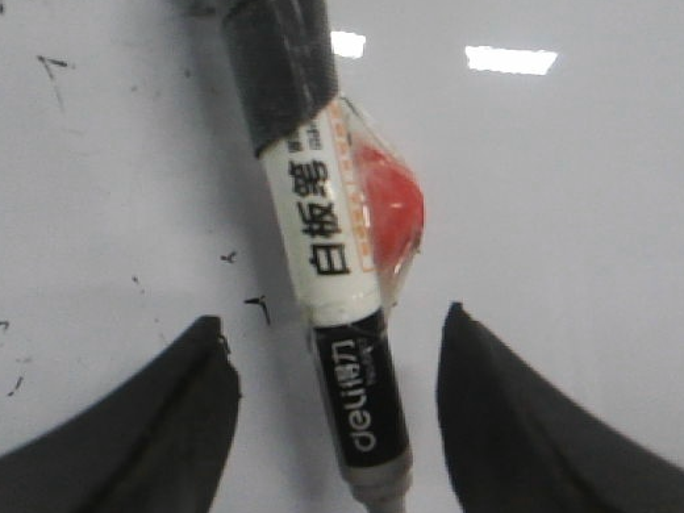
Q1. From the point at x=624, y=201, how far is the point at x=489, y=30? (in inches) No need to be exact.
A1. roughly 2 inches

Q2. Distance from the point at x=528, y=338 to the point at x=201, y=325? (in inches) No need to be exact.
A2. roughly 3 inches

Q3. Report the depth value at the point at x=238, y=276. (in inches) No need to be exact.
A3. roughly 5 inches

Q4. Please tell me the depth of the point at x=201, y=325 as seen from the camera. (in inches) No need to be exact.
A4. roughly 5 inches

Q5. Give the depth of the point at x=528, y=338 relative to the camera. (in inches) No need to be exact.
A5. roughly 6 inches

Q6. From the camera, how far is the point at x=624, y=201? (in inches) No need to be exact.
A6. roughly 5 inches

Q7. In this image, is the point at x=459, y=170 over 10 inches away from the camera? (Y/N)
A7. N

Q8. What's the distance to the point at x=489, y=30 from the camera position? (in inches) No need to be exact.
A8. roughly 5 inches

